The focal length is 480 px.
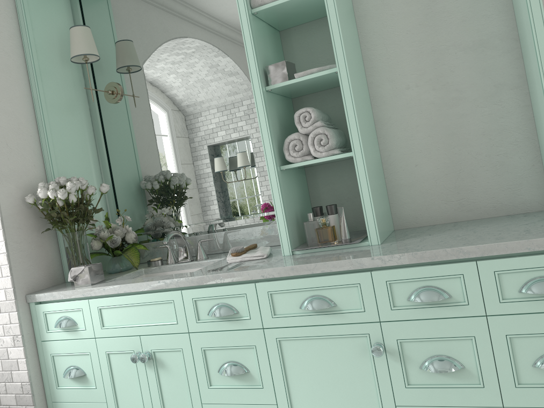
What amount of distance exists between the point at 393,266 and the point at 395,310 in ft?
0.58

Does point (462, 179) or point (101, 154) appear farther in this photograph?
point (101, 154)

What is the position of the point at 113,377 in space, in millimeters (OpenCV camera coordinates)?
(-846, 920, 2574)

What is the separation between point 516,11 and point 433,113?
602 millimetres

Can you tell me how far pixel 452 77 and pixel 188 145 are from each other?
164 cm

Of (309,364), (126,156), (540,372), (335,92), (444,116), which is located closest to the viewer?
(540,372)

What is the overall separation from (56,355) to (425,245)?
2.10m

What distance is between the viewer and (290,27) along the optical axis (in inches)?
108

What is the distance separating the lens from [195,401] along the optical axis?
2.38m

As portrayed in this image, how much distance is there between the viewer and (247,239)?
297 centimetres

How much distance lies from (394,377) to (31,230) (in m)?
2.19

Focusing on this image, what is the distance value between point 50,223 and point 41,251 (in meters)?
0.25

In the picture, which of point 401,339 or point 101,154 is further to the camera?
point 101,154

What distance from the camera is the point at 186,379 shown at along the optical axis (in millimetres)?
2394

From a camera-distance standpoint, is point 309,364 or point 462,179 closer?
point 309,364

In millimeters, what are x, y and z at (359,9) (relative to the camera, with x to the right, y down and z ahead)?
(483, -1071, 2581)

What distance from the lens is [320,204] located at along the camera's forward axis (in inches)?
110

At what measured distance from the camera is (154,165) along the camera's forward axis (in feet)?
10.5

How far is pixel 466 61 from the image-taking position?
2.41 meters

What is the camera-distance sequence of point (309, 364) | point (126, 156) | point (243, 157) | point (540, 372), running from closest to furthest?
point (540, 372) < point (309, 364) < point (243, 157) < point (126, 156)

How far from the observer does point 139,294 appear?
96.3 inches

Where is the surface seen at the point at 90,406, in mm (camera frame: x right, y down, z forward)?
(-991, 1103, 2648)

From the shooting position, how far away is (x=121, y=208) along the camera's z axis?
3.34m
